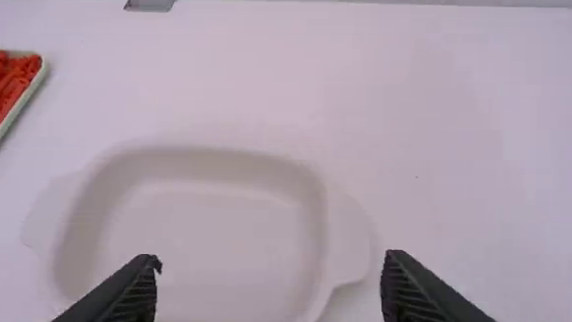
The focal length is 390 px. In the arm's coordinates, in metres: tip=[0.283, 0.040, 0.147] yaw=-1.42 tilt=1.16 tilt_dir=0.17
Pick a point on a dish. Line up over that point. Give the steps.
Dish: pixel (200, 218)
Spot straight below the gripper: below the picture
Error right in the picture ≈ -0.065 m
Error up in the picture ≈ 0.114 m
Picture right, in the arm's axes = (cos(yaw), sin(yaw)) = (cos(-1.42), sin(-1.42)) = (0.150, -0.989)
Picture up, in the arm's axes = (-sin(yaw), cos(yaw)) = (0.989, 0.150)
Move = error right × picture right + error up × picture up = -0.065 × (0.150, -0.989) + 0.114 × (0.989, 0.150) = (0.103, 0.081) m
Goal = tip + move = (0.283, 0.040) + (0.103, 0.081) = (0.386, 0.121) m
Length of the move = √(0.103² + 0.081²) = 0.131 m
Lined up already (within 0.02 m)? 0.131 ≥ 0.02, so no
